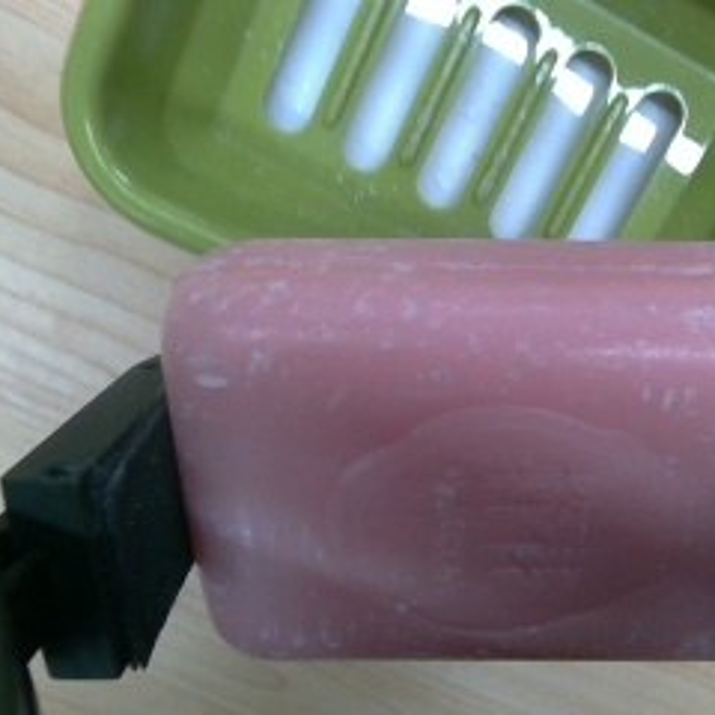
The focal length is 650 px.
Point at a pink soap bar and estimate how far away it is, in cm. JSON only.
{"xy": [510, 433], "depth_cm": 6.7}
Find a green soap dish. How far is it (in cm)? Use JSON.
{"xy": [278, 117], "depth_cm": 13.6}
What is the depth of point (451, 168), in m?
0.138
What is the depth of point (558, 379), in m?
0.065
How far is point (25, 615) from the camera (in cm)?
6.1
